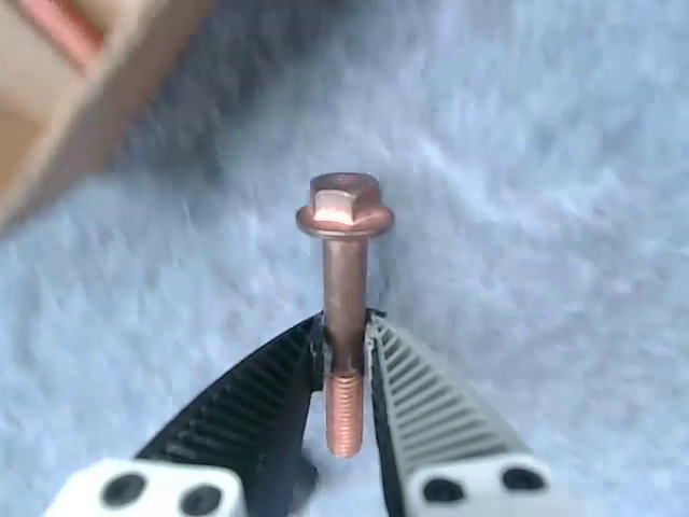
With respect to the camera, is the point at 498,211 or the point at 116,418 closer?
the point at 498,211

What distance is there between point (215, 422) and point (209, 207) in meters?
0.054

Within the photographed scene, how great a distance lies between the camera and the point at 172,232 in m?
0.125

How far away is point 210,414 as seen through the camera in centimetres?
9.2

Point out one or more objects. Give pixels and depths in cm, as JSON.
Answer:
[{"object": "bolt", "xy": [345, 284], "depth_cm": 11.0}]

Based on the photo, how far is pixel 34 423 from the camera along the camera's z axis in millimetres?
159

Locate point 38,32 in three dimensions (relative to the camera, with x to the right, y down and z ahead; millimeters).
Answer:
(-64, -47, 101)

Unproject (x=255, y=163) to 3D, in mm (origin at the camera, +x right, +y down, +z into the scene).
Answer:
(-21, -22, 115)

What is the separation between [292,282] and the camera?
13.1 cm

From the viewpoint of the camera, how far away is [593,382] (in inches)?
5.70

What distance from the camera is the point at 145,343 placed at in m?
0.142

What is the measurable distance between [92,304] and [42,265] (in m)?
0.016

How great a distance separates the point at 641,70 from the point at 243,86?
3.32 inches

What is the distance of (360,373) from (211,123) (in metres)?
0.069

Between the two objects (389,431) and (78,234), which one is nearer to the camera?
(389,431)

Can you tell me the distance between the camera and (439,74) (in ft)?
0.341

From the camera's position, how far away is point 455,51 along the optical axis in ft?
0.333

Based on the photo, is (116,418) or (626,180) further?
(116,418)
